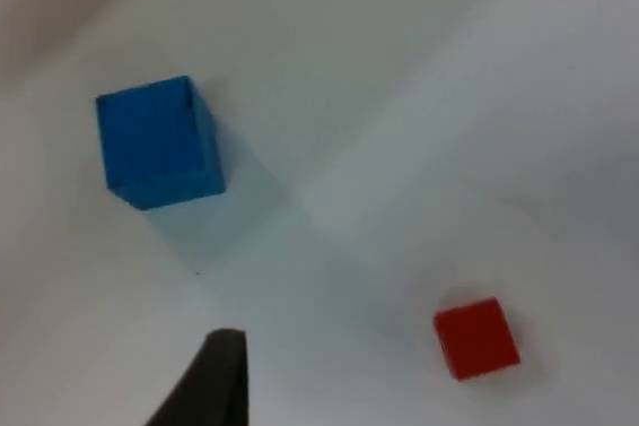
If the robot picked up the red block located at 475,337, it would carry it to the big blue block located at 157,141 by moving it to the left in the frame.
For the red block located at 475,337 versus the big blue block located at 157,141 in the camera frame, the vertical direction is down.
